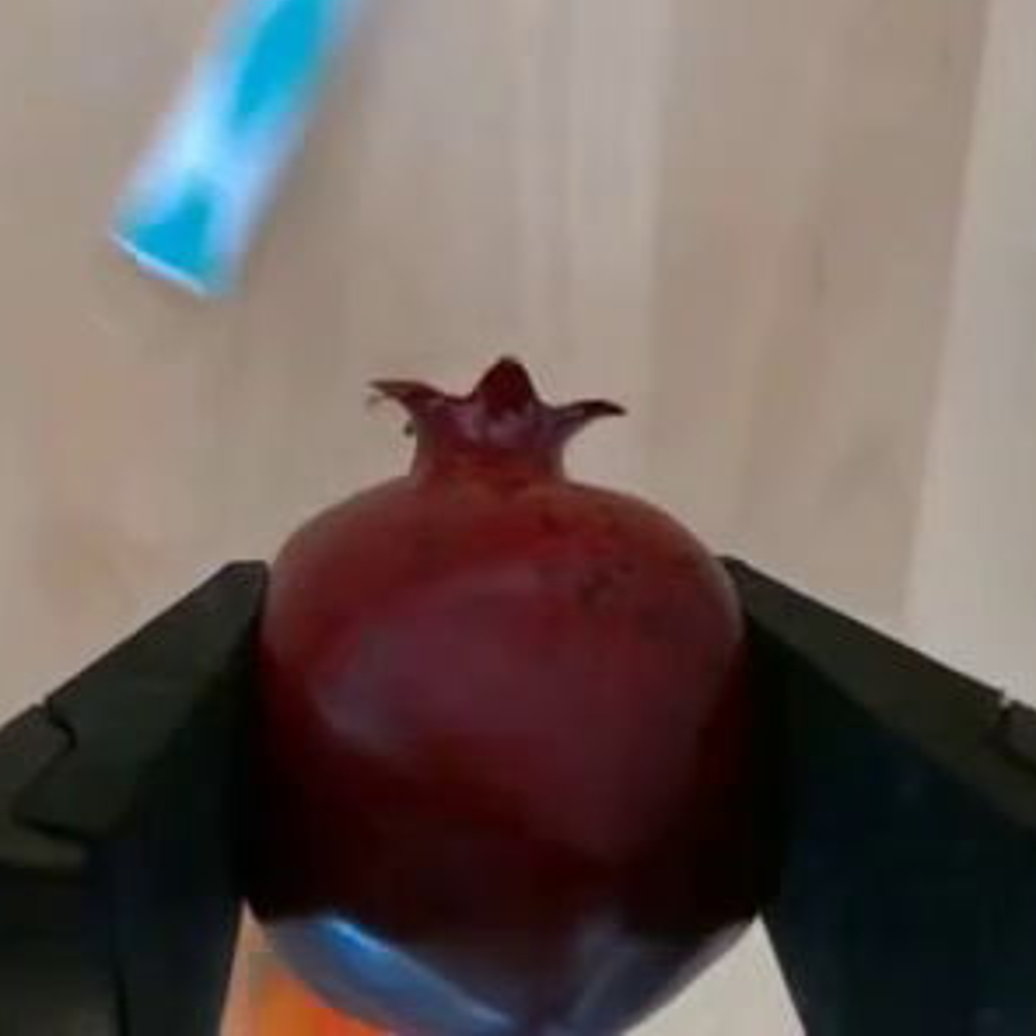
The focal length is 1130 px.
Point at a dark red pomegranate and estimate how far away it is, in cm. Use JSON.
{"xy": [505, 820], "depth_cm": 8.0}
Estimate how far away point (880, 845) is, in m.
0.071
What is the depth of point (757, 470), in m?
0.185
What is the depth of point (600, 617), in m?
0.085
